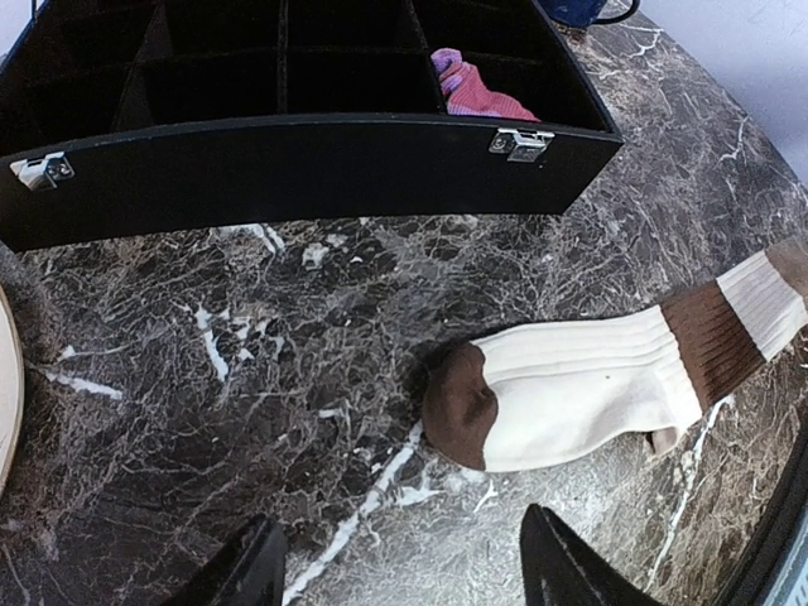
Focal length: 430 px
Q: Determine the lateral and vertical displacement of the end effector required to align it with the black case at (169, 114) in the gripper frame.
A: 13.7 centimeters left; 10.0 centimeters up
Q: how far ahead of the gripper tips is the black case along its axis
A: 18.8 centimeters
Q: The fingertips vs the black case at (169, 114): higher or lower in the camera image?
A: lower
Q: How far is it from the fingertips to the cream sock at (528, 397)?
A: 13.3 centimeters
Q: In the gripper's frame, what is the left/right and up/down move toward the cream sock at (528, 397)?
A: 6.5 centimeters right; 4.2 centimeters down
